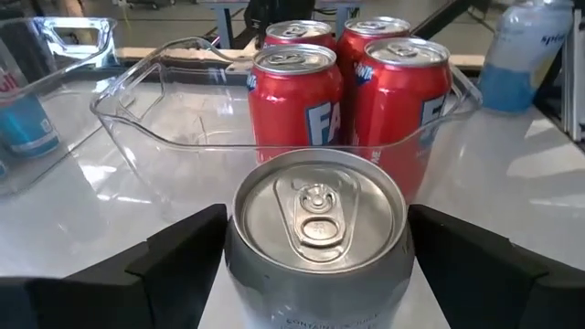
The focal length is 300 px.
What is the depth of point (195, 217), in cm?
9.1
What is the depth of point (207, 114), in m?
0.402
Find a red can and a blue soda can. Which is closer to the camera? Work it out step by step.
Red can: pixel (295, 83), depth ≈ 17.7 cm
Blue soda can: pixel (535, 24), depth ≈ 31.4 cm
Compare the depths: 17.7 < 31.4
Answer: red can
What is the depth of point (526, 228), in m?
0.237
